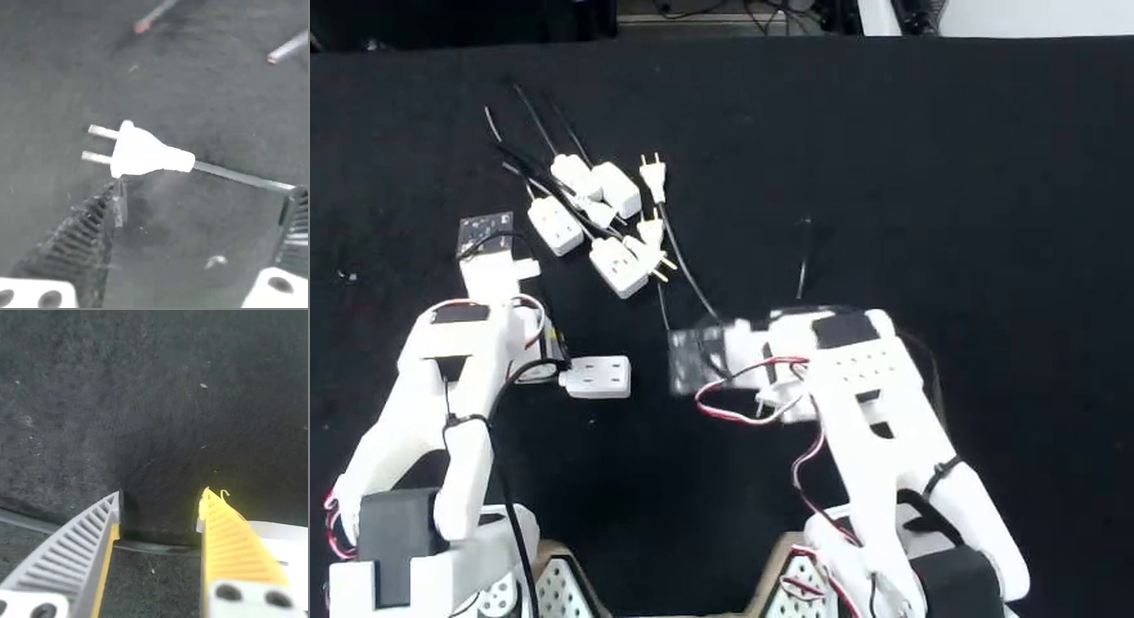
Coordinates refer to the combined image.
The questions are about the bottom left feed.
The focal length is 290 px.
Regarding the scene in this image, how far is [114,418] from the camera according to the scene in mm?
110

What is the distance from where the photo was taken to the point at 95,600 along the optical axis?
0.082 metres

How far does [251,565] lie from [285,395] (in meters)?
0.066

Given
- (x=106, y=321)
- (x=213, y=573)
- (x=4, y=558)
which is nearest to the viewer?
(x=213, y=573)

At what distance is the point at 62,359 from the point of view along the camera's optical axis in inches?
4.08

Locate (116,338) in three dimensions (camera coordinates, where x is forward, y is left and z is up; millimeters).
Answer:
(103, 13, 45)

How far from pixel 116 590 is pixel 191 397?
0.294ft

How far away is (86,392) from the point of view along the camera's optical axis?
0.107 m

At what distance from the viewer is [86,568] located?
0.081 m

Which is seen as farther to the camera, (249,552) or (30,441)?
(30,441)

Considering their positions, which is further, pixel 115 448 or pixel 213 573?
pixel 115 448

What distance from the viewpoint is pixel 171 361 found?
10.6cm

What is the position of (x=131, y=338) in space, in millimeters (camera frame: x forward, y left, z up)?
(103, 8, 45)

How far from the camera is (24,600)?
66mm

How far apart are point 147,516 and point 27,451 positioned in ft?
0.178

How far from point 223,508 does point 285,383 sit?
0.053 meters

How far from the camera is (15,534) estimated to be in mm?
121
